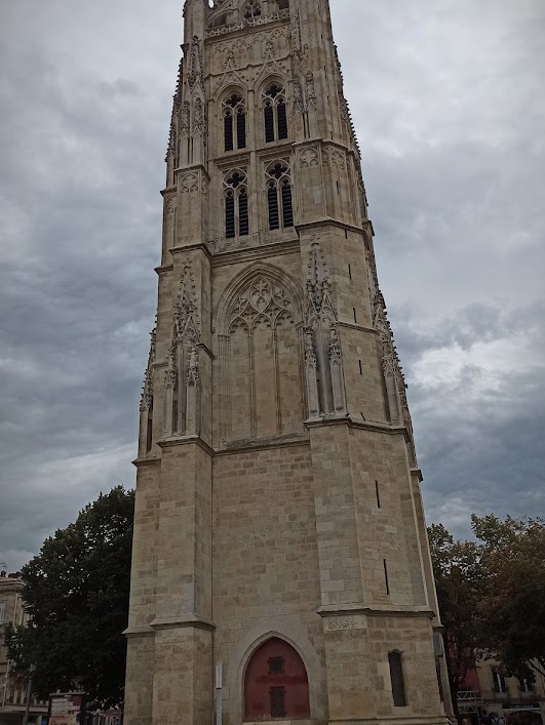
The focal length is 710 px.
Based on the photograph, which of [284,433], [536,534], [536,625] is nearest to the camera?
[284,433]

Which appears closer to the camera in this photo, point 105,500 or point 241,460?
point 241,460

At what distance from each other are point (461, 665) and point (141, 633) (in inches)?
1136

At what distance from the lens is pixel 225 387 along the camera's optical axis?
25939mm

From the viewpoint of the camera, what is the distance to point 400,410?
79.9 ft

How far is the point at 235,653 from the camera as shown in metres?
22.0

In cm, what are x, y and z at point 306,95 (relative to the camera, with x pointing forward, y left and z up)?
(2911, -142, 1116)

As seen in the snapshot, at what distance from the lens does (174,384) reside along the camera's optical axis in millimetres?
24705

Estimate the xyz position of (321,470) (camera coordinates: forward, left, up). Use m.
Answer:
(21.96, -1.50, -3.28)

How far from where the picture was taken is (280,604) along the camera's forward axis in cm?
2217

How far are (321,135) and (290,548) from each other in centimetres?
1612

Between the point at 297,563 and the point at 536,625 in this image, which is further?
the point at 536,625

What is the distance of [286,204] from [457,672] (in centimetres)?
2741

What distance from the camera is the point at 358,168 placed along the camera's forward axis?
1310 inches

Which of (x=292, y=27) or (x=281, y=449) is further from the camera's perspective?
(x=292, y=27)

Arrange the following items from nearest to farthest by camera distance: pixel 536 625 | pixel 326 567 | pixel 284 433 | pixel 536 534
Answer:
pixel 326 567, pixel 284 433, pixel 536 625, pixel 536 534

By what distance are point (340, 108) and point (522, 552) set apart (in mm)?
22023

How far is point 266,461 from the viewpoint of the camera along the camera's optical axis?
2407 cm

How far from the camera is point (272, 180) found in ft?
96.4

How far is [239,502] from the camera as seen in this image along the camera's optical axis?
2375 centimetres

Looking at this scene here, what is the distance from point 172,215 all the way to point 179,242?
214 cm

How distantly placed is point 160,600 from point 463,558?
991 inches

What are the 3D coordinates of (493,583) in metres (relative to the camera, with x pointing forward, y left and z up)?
(35.13, -10.68, -10.70)
